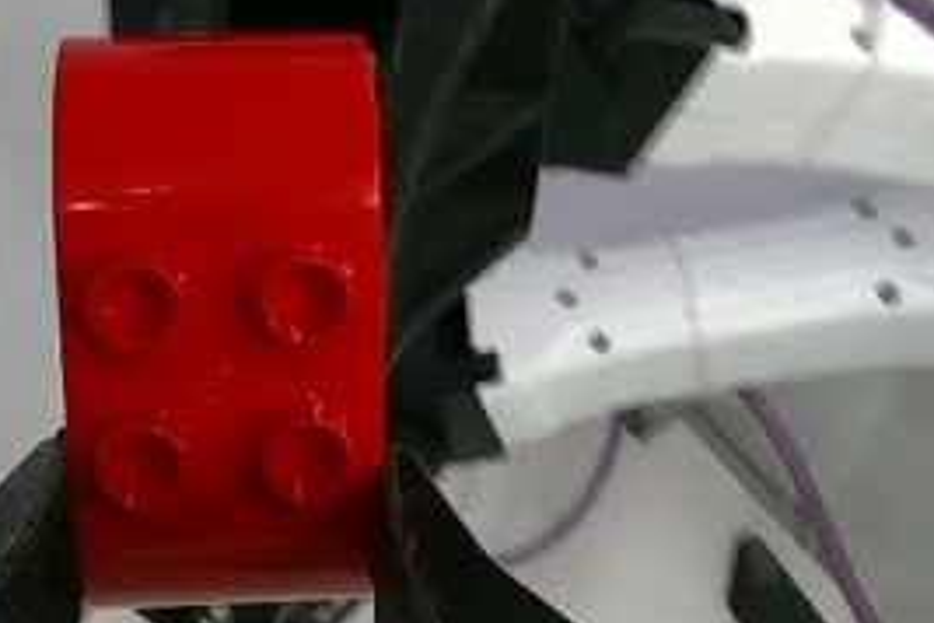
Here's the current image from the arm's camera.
I'm curious how wide the red lego at (215,155) is. Answer in millimeters. Tell me briefly.
About 30 millimetres across.

What's the physical length of the red lego at (215,155) (millimeters)? Tell me briefly.
56 millimetres.

